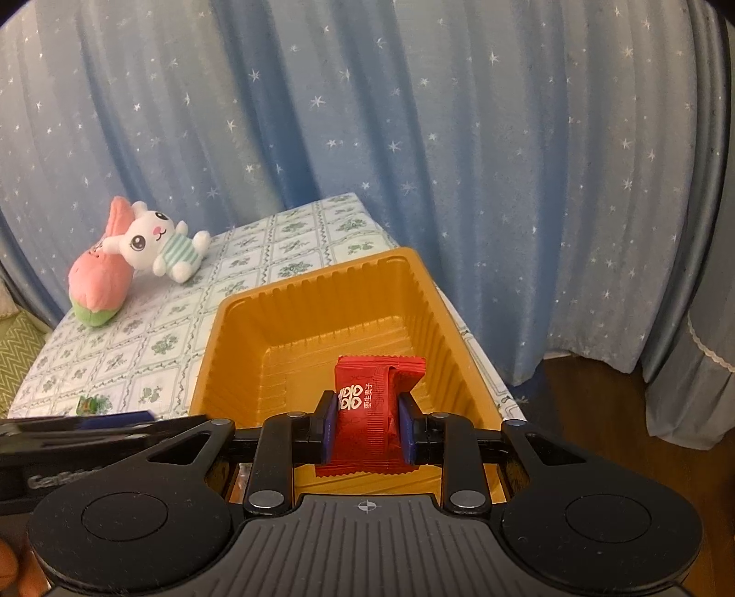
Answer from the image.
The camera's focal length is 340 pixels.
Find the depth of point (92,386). 0.378 m, roughly.
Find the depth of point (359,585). 0.038 m, roughly.
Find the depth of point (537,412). 1.003 m, roughly.
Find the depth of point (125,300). 0.567 m, roughly.
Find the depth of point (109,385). 0.373 m, roughly.
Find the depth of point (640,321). 0.842 m, roughly.
